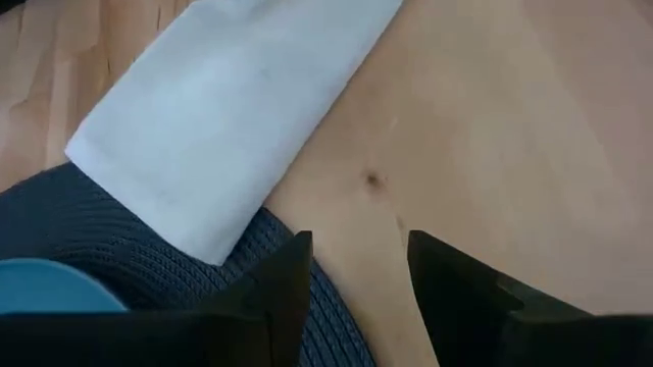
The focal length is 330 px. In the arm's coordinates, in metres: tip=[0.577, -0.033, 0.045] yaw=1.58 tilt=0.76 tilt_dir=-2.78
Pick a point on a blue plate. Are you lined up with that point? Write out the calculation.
Blue plate: at (44, 285)
Going straight down, the gripper lands at: (380, 258)
Offset right in the image ~ -0.183 m
Offset up in the image ~ -0.011 m
Image right, in the arm's axes = (cos(yaw), sin(yaw)) = (cos(1.58), sin(1.58)) = (-0.009, 1.000)
Image up, in the arm's axes = (-sin(yaw), cos(yaw)) = (-1.000, -0.009)
Move = offset right * image right + offset up * image up = -0.183 * (-0.009, 1.000) + (-0.011) * (-1.000, -0.009) = (0.013, -0.183) m
Target = tip + move = (0.577, -0.033) + (0.013, -0.183) = (0.590, -0.216) m
Length of the move = sqrt(0.013**2 + (-0.183)**2) = 0.183 m
Lined up (within 0.02 m)? 0.183 >= 0.02, so no
